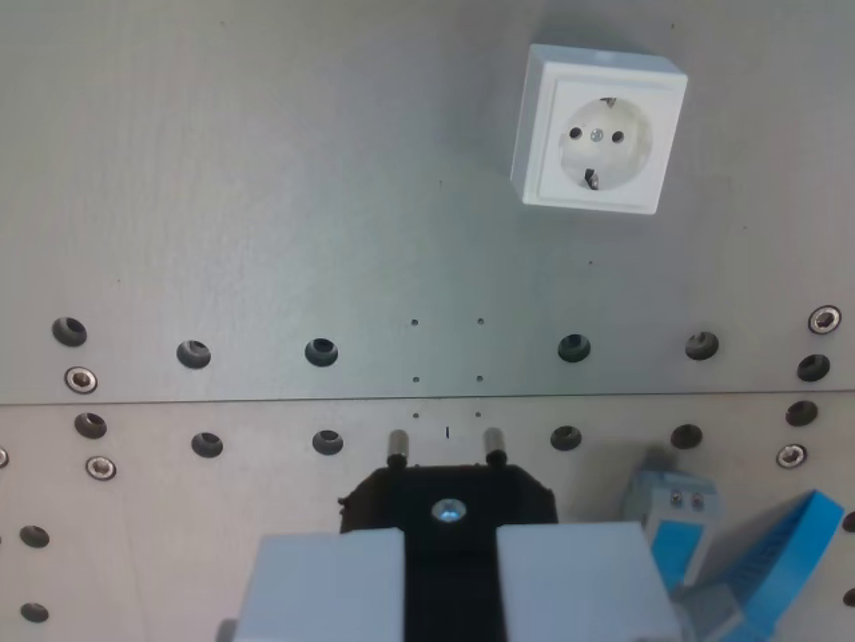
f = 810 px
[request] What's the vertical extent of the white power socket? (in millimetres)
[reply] 53
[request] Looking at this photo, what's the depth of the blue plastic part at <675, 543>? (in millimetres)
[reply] 462
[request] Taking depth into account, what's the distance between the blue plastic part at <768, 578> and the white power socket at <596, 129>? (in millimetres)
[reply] 304
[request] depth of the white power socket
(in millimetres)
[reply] 358
